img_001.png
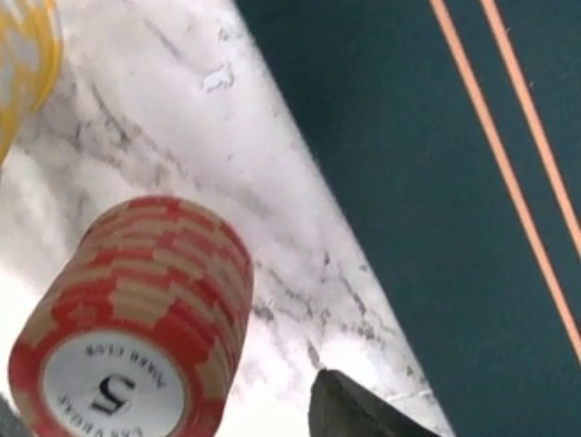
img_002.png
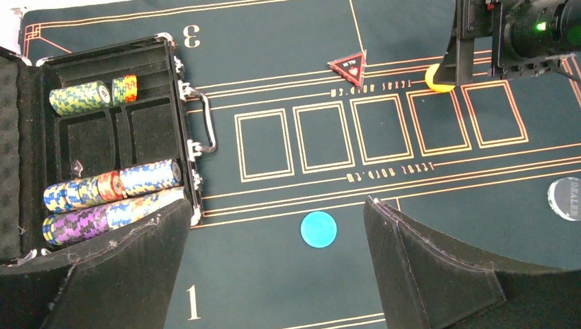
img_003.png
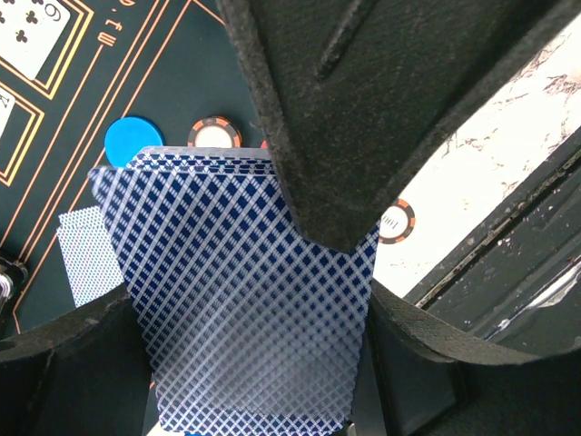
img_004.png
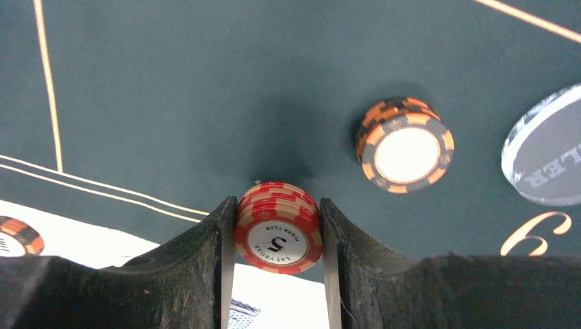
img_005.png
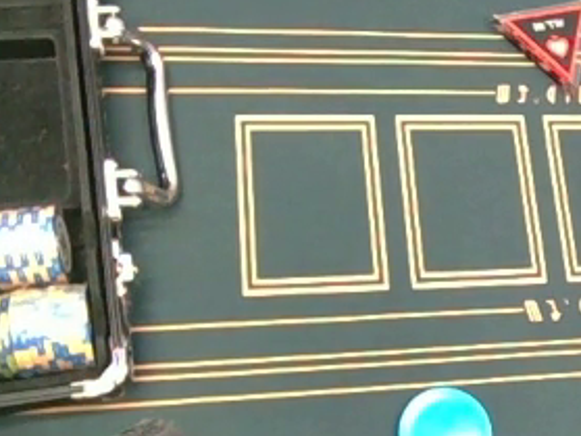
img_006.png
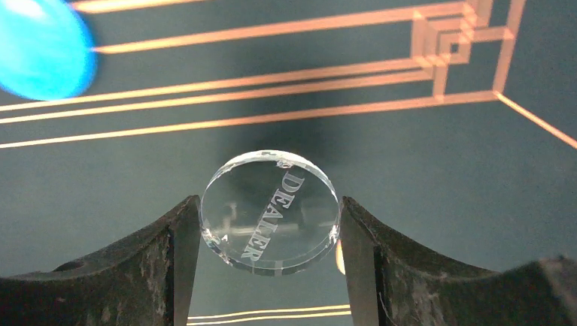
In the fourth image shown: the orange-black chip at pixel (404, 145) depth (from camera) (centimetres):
12.9
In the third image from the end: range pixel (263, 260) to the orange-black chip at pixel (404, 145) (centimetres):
7.9
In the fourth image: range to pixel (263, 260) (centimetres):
12.8
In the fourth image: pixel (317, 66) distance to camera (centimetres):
13.3
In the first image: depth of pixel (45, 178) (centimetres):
15.8
